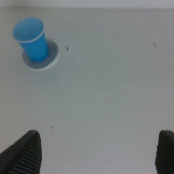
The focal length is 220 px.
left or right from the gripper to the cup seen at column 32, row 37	Left.
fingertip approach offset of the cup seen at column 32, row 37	35.7 centimeters.
